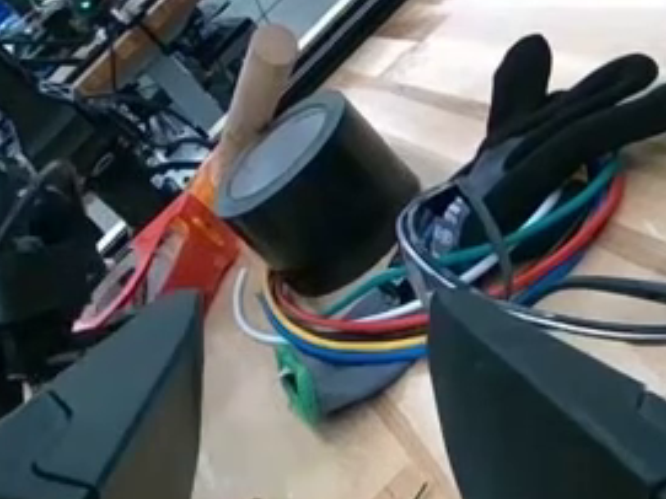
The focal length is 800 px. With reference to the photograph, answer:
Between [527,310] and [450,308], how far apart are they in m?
0.25

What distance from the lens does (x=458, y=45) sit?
1.972 feet

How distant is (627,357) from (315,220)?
0.636ft

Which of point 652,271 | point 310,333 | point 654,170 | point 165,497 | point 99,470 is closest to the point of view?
point 99,470

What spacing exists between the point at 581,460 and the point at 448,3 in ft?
2.12

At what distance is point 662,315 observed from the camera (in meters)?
0.31

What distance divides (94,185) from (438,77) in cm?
33.8

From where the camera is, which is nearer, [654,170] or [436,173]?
[654,170]

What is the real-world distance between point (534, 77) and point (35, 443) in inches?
15.24

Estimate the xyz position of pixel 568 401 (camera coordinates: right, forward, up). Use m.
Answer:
(0.021, 0.076, -0.014)

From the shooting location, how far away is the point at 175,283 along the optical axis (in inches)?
22.19

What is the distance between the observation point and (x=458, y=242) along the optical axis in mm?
377

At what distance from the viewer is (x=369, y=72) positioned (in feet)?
2.26

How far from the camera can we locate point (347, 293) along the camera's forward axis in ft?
1.51

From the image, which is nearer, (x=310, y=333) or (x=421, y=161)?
(x=310, y=333)

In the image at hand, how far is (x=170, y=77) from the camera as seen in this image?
2385 mm

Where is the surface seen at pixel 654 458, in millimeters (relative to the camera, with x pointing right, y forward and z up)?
(25, 66, -16)

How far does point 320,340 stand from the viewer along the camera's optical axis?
1.391ft

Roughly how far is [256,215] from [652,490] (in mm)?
391

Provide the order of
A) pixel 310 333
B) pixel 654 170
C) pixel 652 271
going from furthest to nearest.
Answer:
1. pixel 310 333
2. pixel 654 170
3. pixel 652 271

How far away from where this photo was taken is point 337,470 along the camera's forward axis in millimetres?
366

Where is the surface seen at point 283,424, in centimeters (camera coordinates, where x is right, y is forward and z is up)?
(-2.7, 41.9, -8.9)
